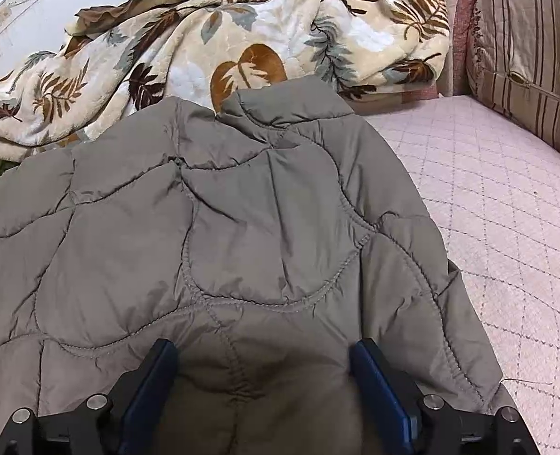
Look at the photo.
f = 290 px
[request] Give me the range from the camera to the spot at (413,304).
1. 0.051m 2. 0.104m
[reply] 2.
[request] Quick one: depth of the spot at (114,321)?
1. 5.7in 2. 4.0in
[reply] 2.
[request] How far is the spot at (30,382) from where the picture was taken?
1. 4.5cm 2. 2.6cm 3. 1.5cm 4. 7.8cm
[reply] 4.
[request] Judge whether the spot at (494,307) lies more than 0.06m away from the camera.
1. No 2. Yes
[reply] 2.
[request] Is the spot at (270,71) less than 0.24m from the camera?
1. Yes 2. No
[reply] 2.
